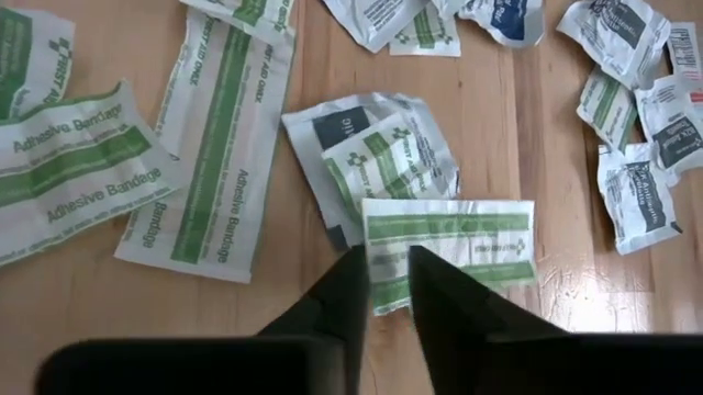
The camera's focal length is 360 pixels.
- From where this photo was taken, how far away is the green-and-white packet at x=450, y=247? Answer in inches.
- 5.1 in or so.
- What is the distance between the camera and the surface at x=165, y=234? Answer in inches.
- Roughly 3.8 in.
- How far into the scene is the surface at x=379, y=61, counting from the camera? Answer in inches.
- The depth is 5.2 in.
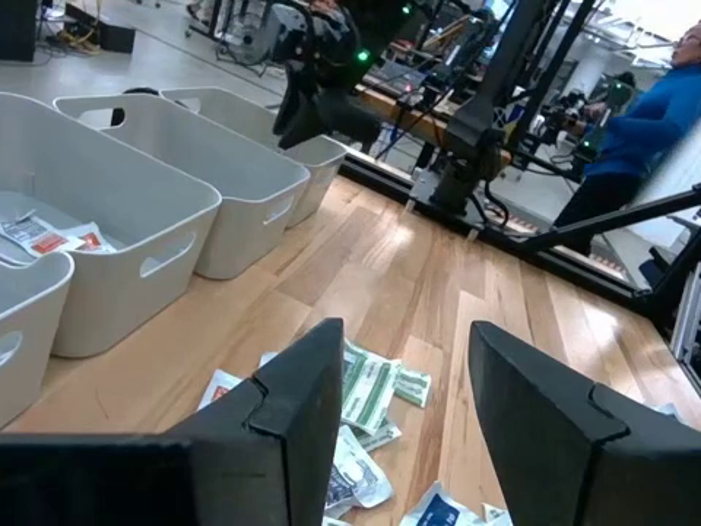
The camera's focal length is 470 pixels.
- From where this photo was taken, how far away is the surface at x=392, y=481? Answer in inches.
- 11.2 in or so.
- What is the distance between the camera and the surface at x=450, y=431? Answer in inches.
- Roughly 13.4 in.
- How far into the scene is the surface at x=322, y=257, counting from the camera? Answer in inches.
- The depth is 19.8 in.
